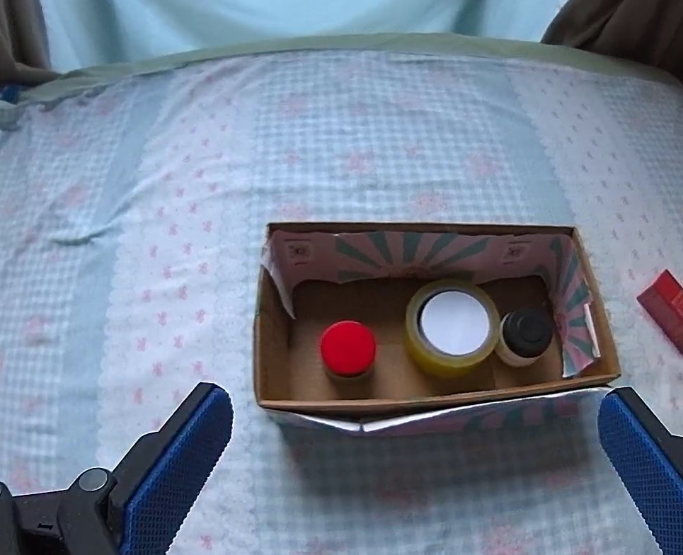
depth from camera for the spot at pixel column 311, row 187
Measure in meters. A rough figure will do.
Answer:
0.55 m or so.
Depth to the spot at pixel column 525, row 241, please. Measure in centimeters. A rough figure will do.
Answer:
It's 42 cm away.
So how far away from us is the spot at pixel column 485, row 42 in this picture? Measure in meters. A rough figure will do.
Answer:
0.72 m or so.
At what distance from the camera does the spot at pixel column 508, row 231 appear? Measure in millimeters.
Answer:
Roughly 405 mm.
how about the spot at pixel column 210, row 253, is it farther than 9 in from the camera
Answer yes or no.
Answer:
yes
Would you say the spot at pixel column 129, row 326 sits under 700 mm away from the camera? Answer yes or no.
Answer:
yes
